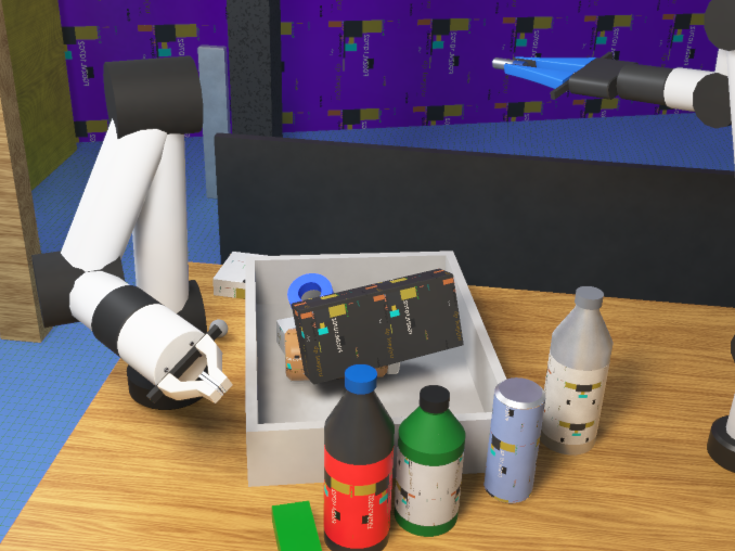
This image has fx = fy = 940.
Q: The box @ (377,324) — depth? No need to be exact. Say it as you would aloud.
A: One hundred twelve centimetres.
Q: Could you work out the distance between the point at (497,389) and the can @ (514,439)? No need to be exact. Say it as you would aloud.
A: Five centimetres.
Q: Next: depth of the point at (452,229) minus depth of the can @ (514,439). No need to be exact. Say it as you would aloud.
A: Seventy centimetres.
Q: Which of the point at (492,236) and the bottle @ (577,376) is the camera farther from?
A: The point at (492,236).
